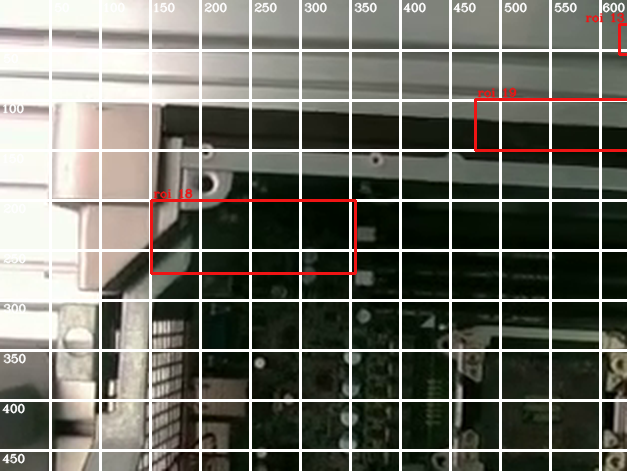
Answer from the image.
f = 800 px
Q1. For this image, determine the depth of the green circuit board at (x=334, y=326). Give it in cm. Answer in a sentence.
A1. It's about 37.8 centimetres away.

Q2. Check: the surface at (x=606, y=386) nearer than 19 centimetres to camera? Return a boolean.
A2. false

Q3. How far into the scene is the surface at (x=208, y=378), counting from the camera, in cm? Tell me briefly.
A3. Estimated at 35.4 centimetres.

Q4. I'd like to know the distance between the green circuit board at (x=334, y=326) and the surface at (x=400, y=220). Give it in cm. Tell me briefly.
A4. Close to 5.9 centimetres.

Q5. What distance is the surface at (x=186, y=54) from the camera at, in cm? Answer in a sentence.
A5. It's about 42.2 centimetres away.

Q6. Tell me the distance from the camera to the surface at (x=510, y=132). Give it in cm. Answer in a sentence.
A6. Its depth is about 23.0 centimetres.

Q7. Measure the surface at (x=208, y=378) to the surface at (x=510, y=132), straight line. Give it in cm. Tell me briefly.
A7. Straight line: 18.6 centimetres.

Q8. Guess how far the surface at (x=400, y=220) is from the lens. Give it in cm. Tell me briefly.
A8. Approximately 37.3 centimetres.

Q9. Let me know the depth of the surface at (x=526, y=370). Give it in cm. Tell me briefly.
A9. 36.6 centimetres.

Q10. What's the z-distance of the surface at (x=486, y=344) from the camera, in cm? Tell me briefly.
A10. Close to 36.9 centimetres.

